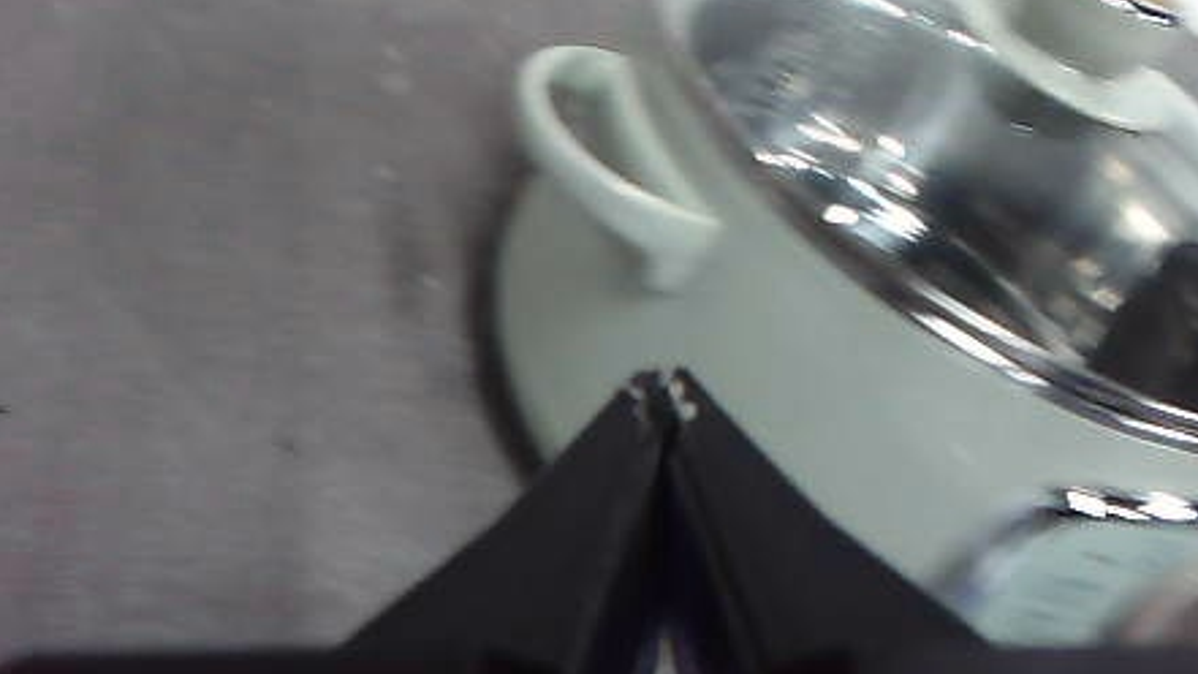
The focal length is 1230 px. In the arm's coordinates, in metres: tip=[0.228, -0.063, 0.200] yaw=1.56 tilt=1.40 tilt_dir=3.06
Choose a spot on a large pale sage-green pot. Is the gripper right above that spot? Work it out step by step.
Large pale sage-green pot: pixel (781, 354)
Where the gripper would land: below the image
Error right in the image ≈ 0.066 m
Error up in the image ≈ 0.127 m
Image right, in the arm's axes = (cos(yaw), sin(yaw)) = (cos(1.56), sin(1.56)) = (0.011, 1.000)
Image up, in the arm's axes = (-sin(yaw), cos(yaw)) = (-1.000, 0.011)
Move = error right × image right + error up × image up = 0.066 × (0.011, 1.000) + 0.127 × (-1.000, 0.011) = (-0.126, 0.067) m
Goal = tip + move = (0.228, -0.063) + (-0.126, 0.067) = (0.102, 0.004) m
Length of the move = √((-0.126)² + 0.067²) = 0.143 m
Lined up (within 0.02 m)? 0.143 ≥ 0.02, so no
